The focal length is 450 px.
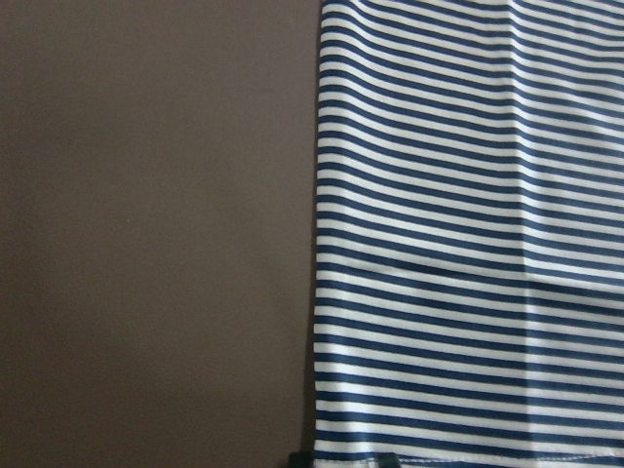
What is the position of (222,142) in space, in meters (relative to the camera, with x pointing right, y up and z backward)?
(-0.034, 0.035, -0.170)

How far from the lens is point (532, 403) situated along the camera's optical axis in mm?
171

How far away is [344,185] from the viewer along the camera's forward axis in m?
0.17

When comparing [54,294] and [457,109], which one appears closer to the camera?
[54,294]

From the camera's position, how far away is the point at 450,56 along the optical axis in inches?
7.61

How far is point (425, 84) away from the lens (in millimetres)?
189

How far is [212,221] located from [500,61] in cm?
14.1

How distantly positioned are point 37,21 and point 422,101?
151mm

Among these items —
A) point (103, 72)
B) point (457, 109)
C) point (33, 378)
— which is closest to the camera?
point (33, 378)

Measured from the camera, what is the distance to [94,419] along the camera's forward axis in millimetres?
147

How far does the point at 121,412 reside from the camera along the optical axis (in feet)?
0.49

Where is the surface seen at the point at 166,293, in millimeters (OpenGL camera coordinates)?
(-51, -20, -158)

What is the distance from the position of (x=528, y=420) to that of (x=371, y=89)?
0.464 ft

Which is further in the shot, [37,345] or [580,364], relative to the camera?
[580,364]

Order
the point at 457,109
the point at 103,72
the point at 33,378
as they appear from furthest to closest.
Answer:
1. the point at 457,109
2. the point at 103,72
3. the point at 33,378

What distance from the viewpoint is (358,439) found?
0.16m

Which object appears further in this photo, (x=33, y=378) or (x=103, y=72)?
(x=103, y=72)

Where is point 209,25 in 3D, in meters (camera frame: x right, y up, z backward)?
(-0.041, 0.083, -0.178)

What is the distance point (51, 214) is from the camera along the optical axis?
0.16 m

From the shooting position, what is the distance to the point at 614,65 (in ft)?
0.68

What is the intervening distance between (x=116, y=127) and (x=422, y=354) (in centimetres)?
14.0

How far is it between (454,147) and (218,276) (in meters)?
0.11

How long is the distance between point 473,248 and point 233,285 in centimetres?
9.4
